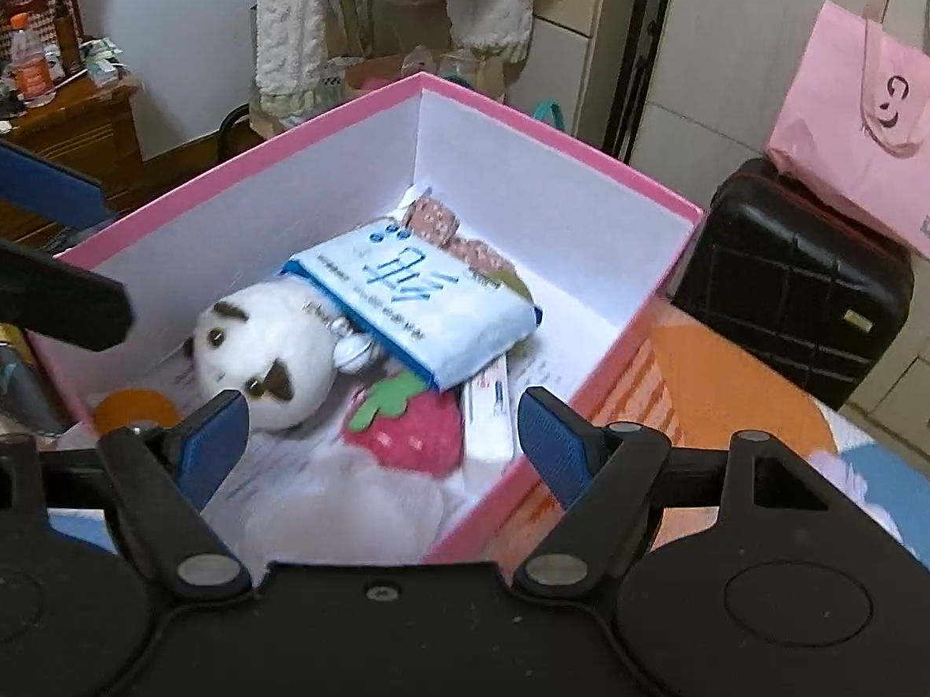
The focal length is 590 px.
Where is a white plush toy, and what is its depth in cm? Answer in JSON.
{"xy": [265, 344], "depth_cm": 26.8}
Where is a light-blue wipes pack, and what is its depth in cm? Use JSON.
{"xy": [415, 301], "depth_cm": 29.9}
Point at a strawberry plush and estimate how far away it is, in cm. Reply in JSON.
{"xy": [415, 423], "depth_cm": 27.1}
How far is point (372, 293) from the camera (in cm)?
30.3
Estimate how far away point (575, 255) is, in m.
0.358
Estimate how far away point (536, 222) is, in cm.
36.9
